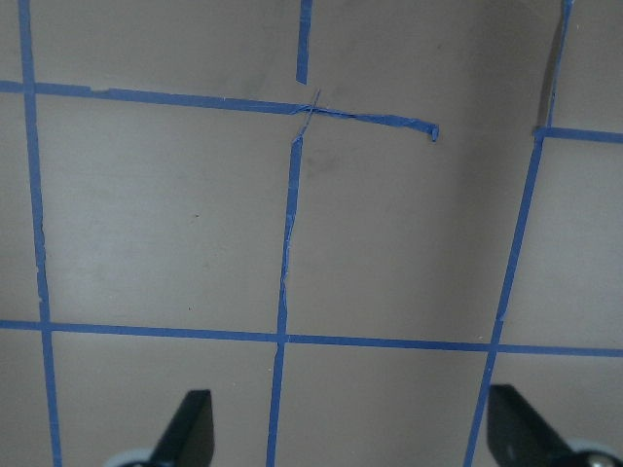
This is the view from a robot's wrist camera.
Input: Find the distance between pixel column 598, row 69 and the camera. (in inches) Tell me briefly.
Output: From the viewpoint of this photo, pixel column 598, row 69 is 17 in away.
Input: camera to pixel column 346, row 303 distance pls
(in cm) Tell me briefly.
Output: Pixel column 346, row 303 lies at roughly 48 cm from the camera.
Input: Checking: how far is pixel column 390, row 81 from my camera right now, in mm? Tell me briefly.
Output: The distance between the lens and pixel column 390, row 81 is 423 mm.
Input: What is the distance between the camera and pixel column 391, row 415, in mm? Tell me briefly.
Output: From the lens, pixel column 391, row 415 is about 528 mm away.
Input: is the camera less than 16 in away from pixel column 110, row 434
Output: no
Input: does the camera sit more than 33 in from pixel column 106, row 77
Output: no
